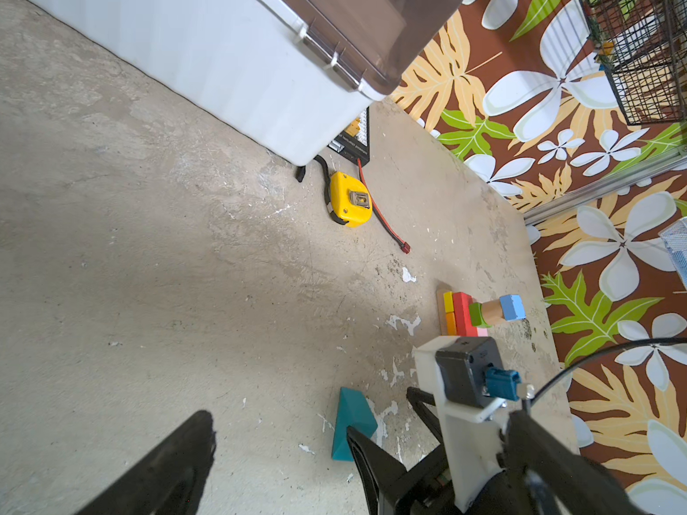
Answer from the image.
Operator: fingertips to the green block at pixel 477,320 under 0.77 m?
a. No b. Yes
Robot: b. Yes
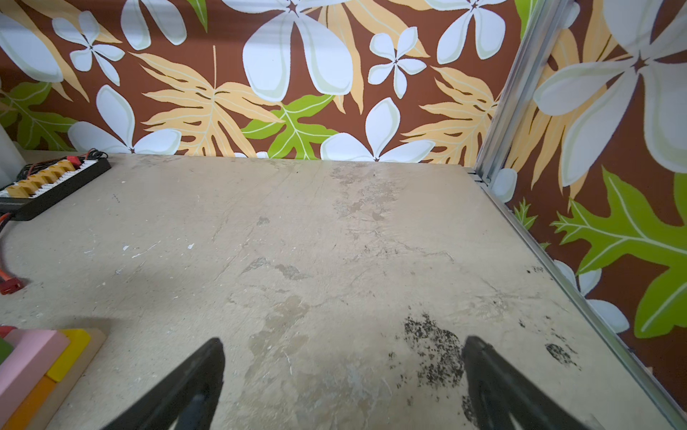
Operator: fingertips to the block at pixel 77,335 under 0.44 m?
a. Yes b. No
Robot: a. Yes
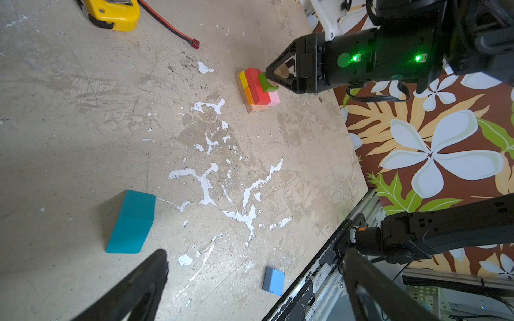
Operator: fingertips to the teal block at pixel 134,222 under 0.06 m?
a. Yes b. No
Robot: b. No
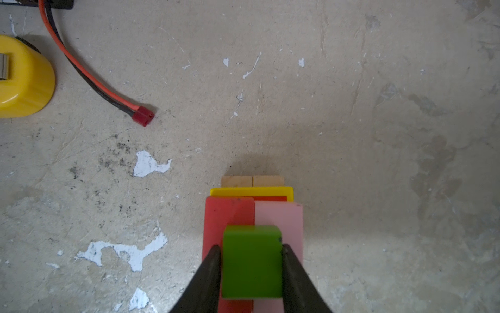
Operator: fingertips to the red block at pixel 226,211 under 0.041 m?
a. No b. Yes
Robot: b. Yes
